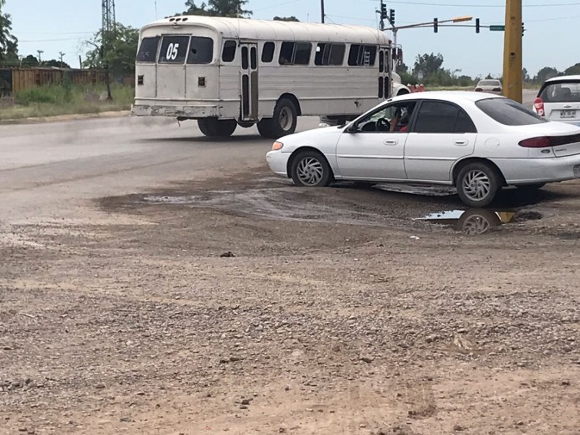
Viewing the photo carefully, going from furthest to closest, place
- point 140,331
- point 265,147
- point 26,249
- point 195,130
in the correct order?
1. point 195,130
2. point 265,147
3. point 26,249
4. point 140,331

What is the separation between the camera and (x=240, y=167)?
732 inches

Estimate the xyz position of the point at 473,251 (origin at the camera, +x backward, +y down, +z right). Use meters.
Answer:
(-9.56, 0.31, 1.66)

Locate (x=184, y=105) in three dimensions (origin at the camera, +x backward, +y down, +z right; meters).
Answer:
(-24.84, -2.63, -2.47)

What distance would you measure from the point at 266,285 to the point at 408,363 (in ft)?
7.26

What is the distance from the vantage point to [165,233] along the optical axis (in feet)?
35.3

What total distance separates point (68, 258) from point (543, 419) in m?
5.24

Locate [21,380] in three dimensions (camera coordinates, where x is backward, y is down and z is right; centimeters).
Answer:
(-565, 87, -143)

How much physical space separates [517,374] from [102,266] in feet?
13.6

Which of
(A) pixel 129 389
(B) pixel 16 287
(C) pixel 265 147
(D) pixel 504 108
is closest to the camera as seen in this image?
(A) pixel 129 389

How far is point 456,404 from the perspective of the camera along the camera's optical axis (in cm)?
521

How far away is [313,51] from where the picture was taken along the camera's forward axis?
27.3 meters

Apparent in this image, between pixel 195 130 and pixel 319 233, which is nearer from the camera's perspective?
pixel 319 233

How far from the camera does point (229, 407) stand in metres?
5.25

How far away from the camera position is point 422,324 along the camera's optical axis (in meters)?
6.69

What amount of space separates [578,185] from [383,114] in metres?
3.25

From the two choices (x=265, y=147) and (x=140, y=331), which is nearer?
(x=140, y=331)

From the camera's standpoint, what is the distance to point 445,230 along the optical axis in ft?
37.8

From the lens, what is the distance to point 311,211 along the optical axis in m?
12.8

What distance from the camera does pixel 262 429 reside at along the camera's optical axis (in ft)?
16.2

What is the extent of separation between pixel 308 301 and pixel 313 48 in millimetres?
20583

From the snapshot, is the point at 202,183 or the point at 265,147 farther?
the point at 265,147

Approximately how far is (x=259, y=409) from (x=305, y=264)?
3.76 metres
